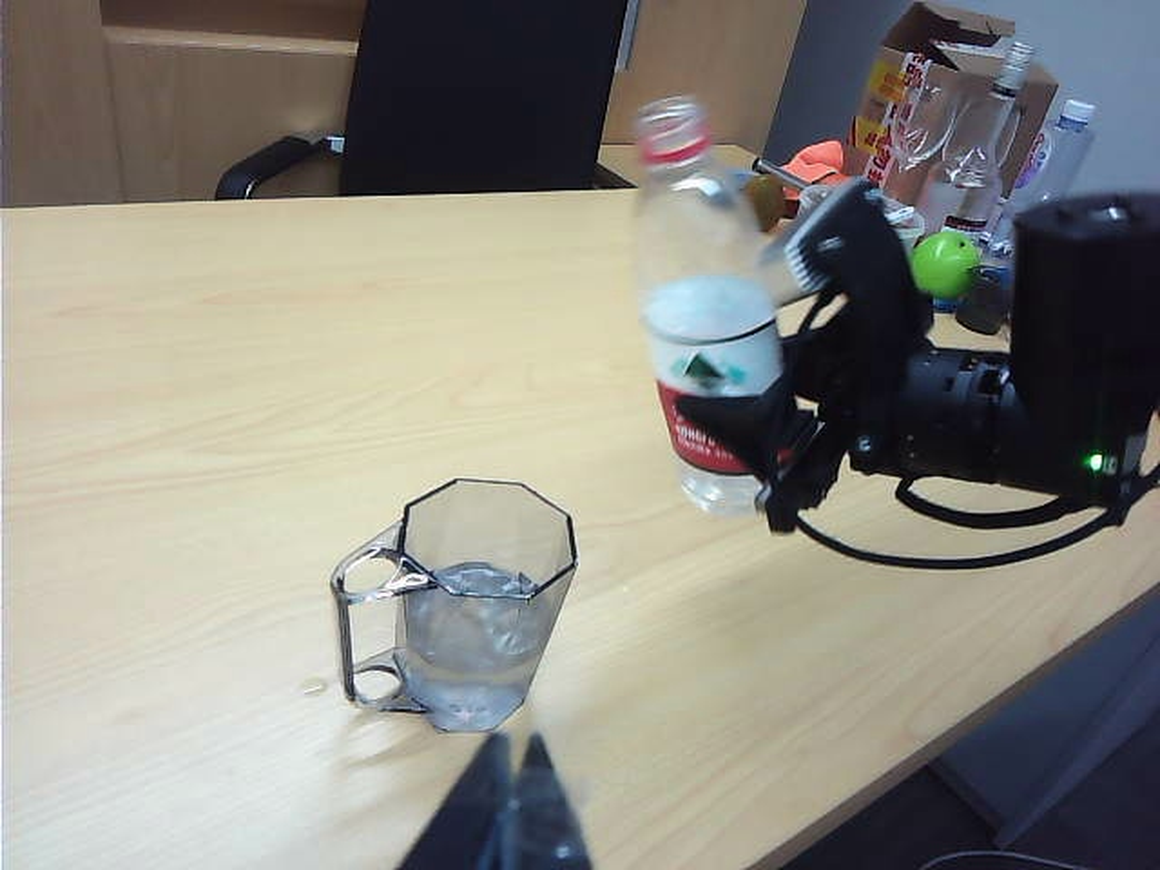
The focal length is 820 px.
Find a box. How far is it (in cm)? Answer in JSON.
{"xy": [952, 37], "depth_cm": 115.1}
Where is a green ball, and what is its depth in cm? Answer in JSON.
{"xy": [945, 258], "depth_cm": 94.7}
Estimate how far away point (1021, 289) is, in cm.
31.0
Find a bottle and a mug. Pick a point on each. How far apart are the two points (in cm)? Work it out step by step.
Bottle: pixel (707, 307), depth ≈ 37.9 cm
Mug: pixel (481, 551), depth ≈ 40.8 cm
Offset across the image ≈ 16.0 cm
Depth offset = 40.8 - 37.9 = 2.9 cm
Straight-line distance = sqrt(offset across the image^2 + depth offset^2) = sqrt(16.0^2 + 2.9^2) = 16.3 cm
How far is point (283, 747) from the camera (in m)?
0.376
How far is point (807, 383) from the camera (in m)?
0.405
